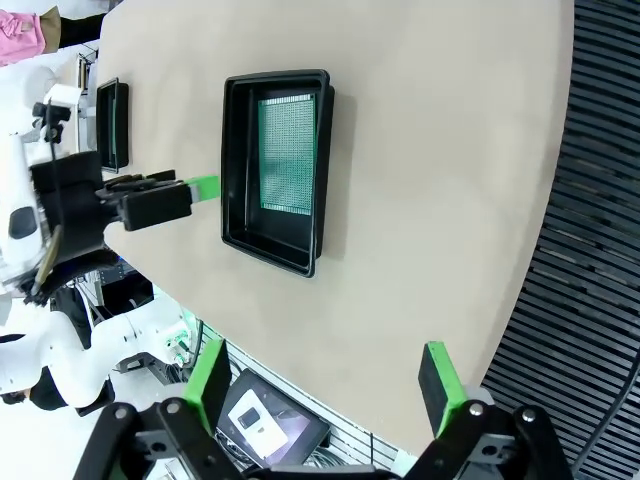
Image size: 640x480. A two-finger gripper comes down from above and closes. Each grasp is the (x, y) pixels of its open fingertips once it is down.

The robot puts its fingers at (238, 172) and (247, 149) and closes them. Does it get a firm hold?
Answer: No

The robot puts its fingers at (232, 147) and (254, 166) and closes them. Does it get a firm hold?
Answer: Yes

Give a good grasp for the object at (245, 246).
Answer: [[277, 93], [280, 66]]

